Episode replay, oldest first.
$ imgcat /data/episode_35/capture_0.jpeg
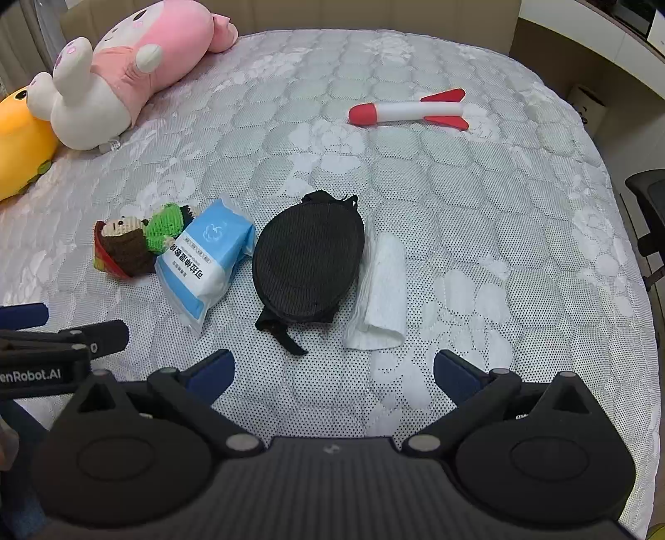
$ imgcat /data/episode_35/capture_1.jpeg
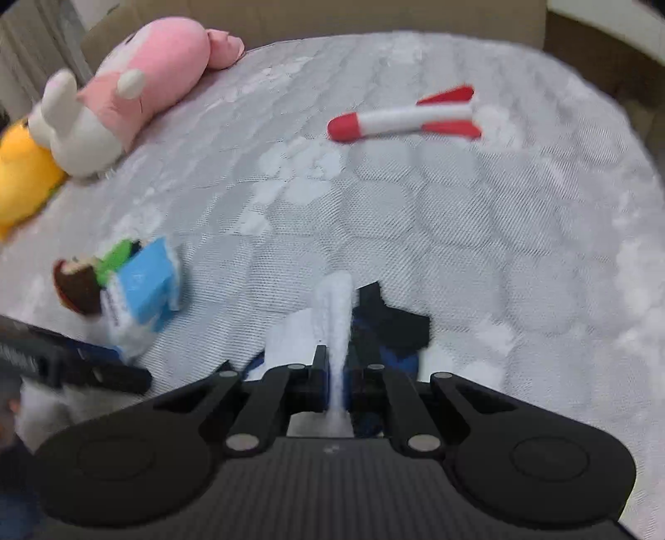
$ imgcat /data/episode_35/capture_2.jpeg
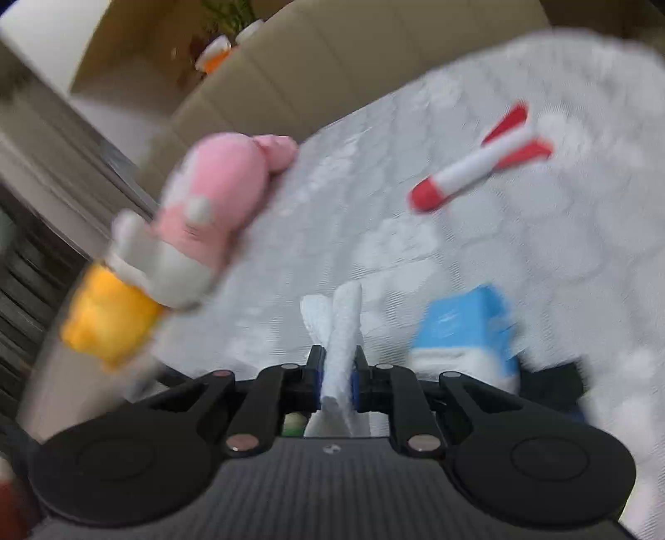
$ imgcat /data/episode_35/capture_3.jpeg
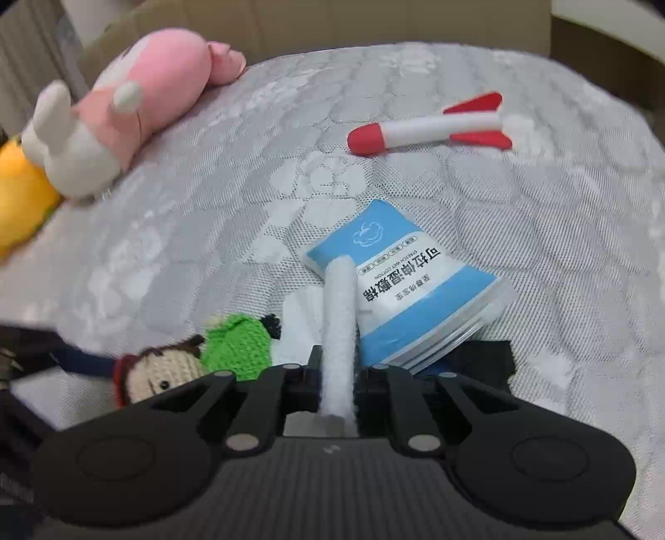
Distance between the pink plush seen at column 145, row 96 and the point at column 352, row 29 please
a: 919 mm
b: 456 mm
b
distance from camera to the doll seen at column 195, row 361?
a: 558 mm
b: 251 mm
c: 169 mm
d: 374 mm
c
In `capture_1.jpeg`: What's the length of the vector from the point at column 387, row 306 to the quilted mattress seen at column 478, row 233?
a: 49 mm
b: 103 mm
b
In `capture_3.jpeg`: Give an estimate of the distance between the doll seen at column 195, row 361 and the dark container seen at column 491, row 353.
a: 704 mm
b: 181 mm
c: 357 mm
b
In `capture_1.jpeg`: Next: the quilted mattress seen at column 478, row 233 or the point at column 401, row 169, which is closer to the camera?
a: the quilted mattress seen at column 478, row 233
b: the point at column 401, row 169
a
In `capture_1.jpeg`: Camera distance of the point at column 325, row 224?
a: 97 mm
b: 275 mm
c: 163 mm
b
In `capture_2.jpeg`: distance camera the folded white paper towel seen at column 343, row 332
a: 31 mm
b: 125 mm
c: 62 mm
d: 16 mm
b
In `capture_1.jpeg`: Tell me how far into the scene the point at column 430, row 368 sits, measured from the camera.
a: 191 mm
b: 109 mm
a
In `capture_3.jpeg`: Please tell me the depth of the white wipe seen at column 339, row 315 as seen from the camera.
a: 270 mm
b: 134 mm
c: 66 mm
b
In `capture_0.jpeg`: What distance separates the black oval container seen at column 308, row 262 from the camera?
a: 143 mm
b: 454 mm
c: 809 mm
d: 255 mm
d
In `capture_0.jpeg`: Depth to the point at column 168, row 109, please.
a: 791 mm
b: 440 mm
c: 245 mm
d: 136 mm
b
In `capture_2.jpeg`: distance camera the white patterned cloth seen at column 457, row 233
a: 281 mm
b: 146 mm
a
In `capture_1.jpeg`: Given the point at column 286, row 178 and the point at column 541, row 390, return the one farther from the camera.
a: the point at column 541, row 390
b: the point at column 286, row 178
b
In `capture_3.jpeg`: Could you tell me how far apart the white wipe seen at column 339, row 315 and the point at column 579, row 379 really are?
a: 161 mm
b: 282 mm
a
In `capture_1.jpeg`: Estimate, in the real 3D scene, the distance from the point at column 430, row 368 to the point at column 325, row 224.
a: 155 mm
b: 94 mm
a
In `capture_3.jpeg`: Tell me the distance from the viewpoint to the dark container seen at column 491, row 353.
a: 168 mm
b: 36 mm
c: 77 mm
a
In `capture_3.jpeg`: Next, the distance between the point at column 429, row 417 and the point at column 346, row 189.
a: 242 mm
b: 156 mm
a
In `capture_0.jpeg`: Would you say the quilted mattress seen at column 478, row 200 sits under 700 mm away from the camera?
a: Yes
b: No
a
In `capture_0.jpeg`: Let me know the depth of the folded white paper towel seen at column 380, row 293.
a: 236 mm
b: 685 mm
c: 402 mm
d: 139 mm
a
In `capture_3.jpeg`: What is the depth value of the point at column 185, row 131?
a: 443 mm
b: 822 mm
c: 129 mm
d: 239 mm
a
